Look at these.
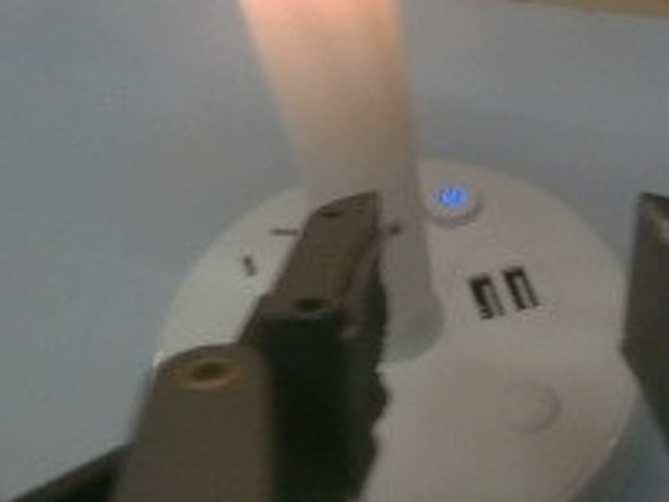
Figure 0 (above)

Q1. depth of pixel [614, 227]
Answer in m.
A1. approx. 0.219 m

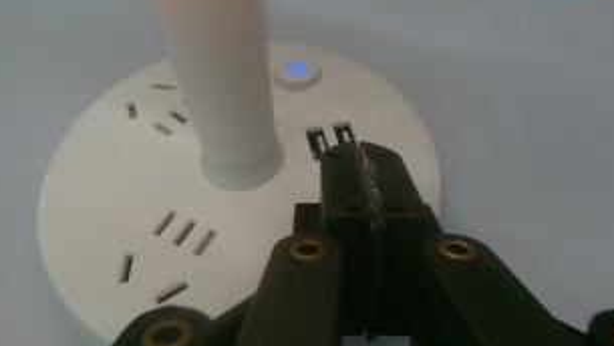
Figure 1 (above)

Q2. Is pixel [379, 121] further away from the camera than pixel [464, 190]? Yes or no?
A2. no

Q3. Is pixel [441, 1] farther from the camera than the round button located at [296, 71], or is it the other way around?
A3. pixel [441, 1]

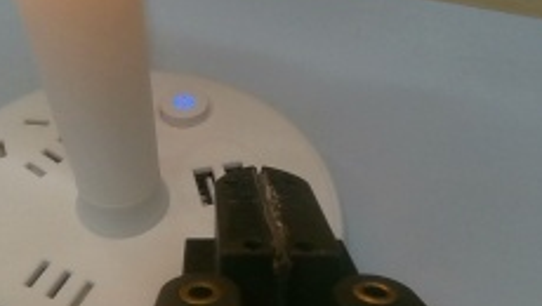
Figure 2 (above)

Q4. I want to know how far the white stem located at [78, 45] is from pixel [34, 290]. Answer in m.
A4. approx. 0.061 m

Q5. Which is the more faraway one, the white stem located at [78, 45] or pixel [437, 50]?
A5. pixel [437, 50]

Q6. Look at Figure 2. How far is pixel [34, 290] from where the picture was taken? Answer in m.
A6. approx. 0.112 m

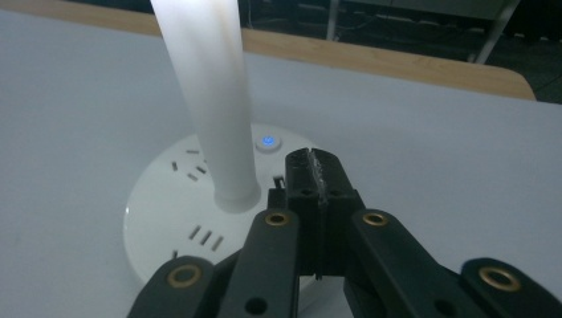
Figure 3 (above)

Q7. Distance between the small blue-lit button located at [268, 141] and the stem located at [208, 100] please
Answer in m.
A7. approx. 0.082 m

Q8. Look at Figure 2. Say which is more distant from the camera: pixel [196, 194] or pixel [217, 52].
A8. pixel [217, 52]

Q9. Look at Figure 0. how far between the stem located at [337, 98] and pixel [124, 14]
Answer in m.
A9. approx. 0.269 m

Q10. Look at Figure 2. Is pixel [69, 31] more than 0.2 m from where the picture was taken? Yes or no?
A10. no

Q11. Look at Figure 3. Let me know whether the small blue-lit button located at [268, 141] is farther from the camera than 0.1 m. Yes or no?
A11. yes

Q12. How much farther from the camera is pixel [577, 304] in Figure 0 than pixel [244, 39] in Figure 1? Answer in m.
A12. 0.077 m

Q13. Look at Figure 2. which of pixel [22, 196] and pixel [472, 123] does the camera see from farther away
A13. pixel [472, 123]

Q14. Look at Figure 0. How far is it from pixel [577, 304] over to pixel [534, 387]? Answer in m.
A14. approx. 0.025 m

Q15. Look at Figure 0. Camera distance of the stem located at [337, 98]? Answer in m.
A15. approx. 0.112 m

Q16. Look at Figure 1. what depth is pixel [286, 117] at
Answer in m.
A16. approx. 0.139 m

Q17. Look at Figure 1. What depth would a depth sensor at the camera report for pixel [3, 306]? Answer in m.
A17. approx. 0.135 m

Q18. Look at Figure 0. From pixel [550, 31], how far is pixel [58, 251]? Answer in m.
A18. approx. 0.207 m

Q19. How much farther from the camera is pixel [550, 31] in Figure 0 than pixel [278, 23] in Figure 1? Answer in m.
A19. 0.071 m

